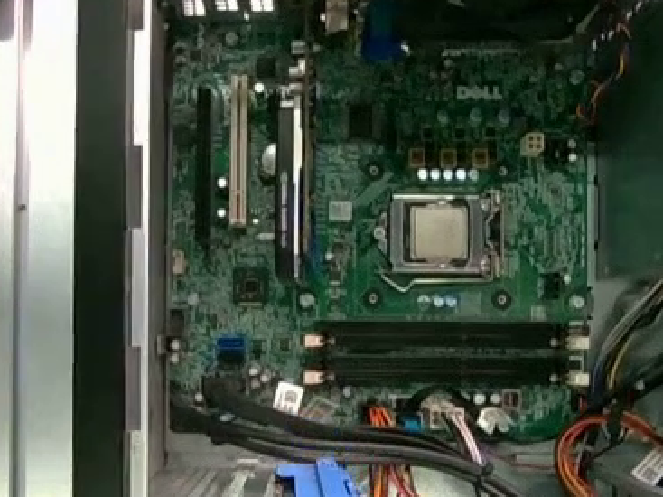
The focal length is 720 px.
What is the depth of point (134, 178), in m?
0.268
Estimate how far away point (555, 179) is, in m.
0.414
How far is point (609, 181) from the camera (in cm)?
40.7
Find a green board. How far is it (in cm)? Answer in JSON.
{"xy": [438, 125], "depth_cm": 41.6}
